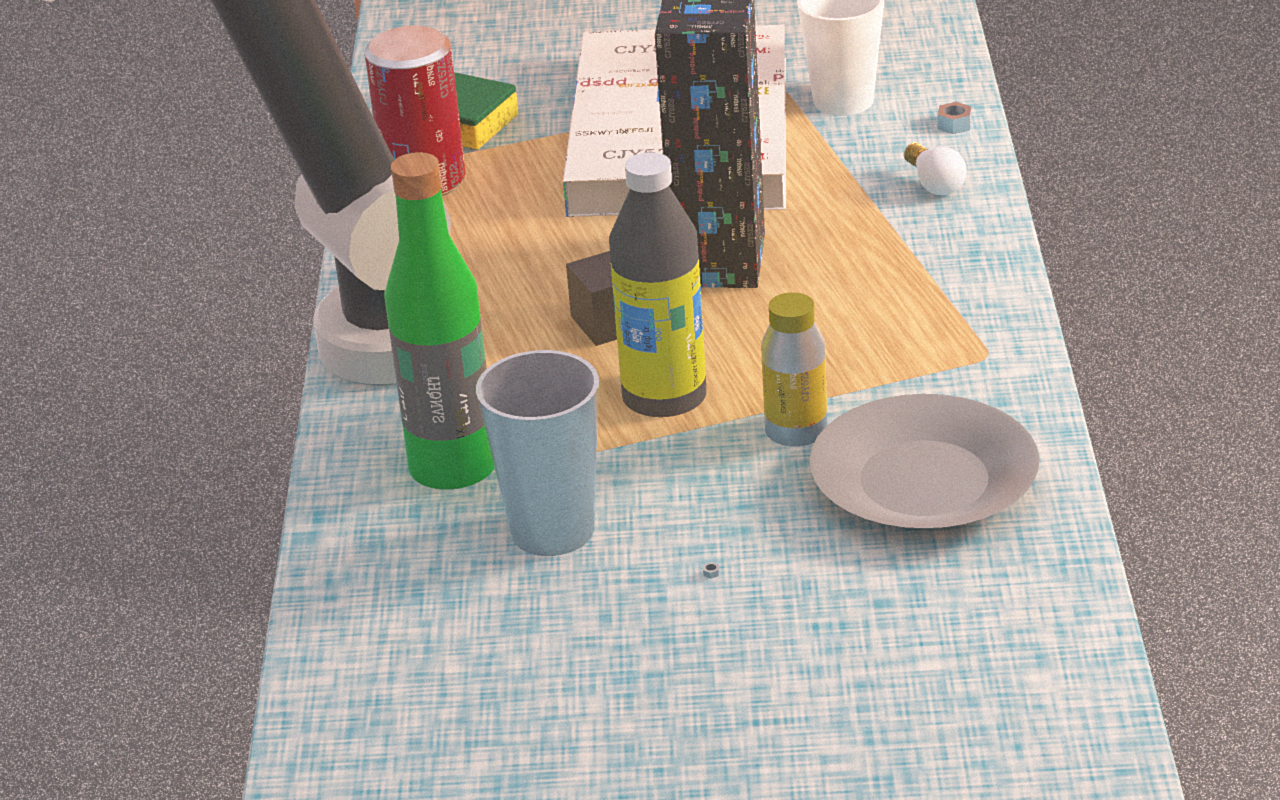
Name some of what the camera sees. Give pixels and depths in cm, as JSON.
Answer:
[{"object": "can", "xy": [417, 97], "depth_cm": 208.8}, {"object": "plate", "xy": [924, 460], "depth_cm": 181.2}]

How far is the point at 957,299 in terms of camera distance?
6.487 feet

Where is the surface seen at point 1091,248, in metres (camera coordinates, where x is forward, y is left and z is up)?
(3.475, -0.570, 0.191)

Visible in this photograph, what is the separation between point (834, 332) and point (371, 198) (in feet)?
1.131

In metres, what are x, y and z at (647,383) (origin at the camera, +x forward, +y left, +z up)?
(1.865, -0.005, 0.011)

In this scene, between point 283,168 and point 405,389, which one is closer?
point 405,389

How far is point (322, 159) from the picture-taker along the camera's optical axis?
6.030 feet

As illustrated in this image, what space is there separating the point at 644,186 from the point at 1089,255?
1.762 m

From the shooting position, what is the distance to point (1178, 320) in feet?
10.918

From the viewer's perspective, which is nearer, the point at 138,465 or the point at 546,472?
the point at 546,472

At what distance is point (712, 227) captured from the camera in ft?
6.499

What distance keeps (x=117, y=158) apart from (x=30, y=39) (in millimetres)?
431

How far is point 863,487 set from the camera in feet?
5.880

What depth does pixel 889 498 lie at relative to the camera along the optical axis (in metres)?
1.781

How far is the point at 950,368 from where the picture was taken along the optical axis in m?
1.905

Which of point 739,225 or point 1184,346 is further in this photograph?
point 1184,346

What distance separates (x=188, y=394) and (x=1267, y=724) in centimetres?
135.9

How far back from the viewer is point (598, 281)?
1.943 meters
